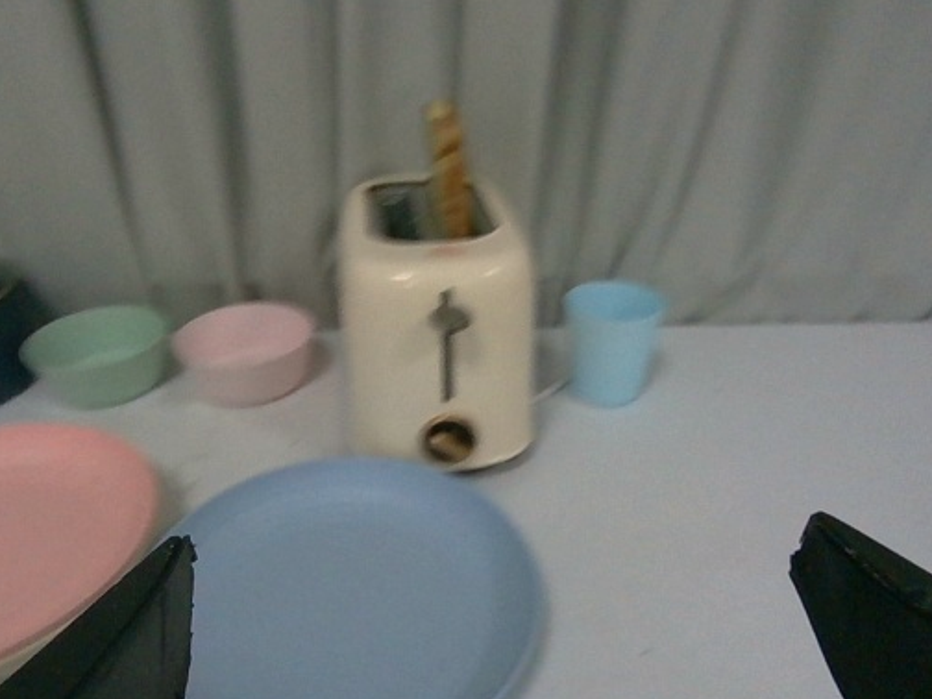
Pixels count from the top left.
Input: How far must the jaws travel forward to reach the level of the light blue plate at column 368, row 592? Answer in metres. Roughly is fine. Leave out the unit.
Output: 0.23
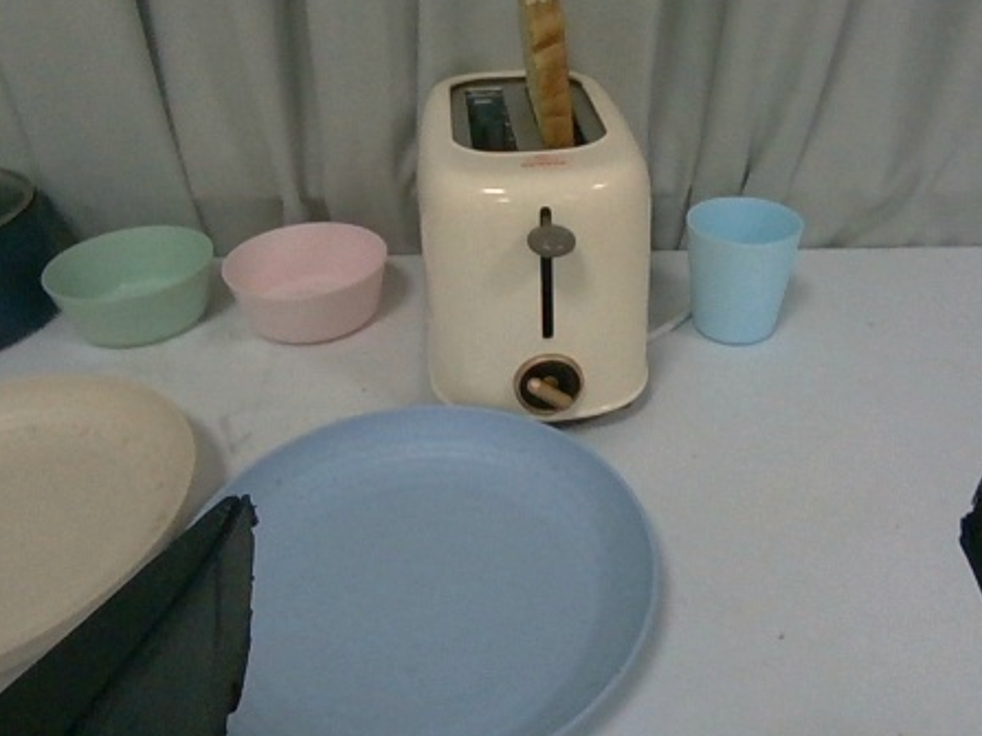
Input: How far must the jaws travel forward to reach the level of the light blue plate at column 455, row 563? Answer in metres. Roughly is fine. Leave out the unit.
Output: 0.23
